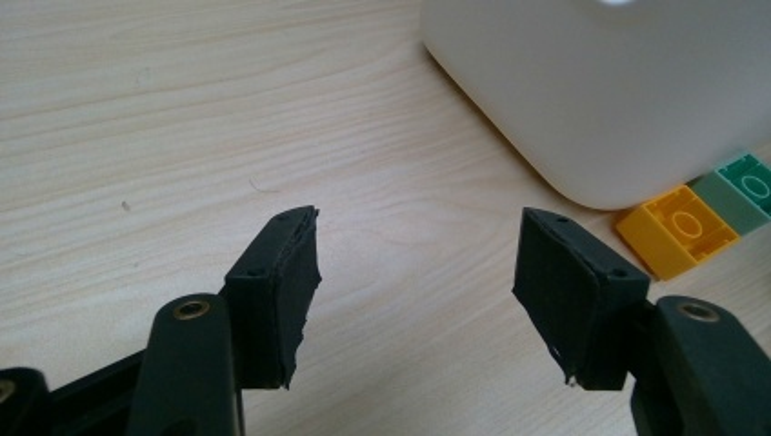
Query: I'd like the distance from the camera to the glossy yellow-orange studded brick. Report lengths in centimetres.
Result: 16.8
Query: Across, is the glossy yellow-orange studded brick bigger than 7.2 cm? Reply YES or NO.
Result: NO.
